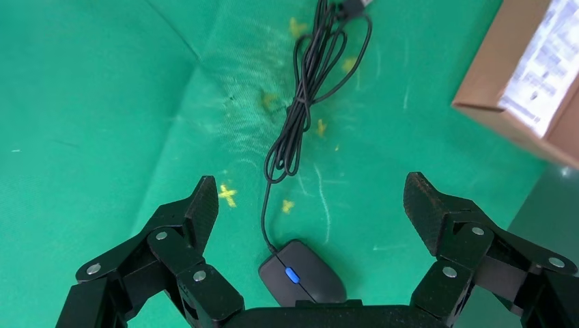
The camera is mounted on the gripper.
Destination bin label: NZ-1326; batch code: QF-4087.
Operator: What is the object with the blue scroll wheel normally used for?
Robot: Controlling a computer's cursor
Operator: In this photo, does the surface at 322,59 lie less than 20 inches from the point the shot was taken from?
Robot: yes
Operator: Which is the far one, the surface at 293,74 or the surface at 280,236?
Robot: the surface at 280,236
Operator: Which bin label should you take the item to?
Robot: NZ-1326
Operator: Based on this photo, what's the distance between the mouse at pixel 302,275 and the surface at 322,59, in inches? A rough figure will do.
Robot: approximately 8 inches
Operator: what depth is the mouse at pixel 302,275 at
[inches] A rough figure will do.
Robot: approximately 11 inches
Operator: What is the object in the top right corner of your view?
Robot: A cardboard box
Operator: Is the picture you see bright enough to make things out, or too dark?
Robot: Bright enough
